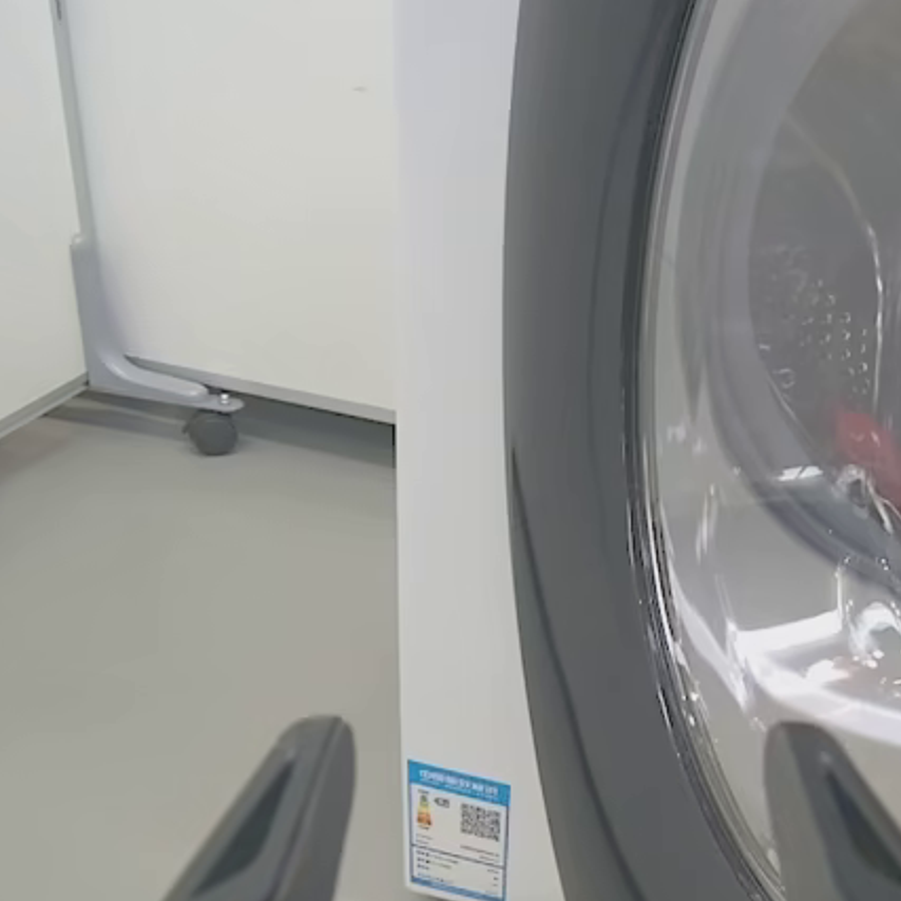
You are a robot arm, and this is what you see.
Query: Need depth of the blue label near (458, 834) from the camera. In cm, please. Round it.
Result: 60 cm.
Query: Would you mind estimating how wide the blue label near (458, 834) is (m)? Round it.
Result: 0.06 m.
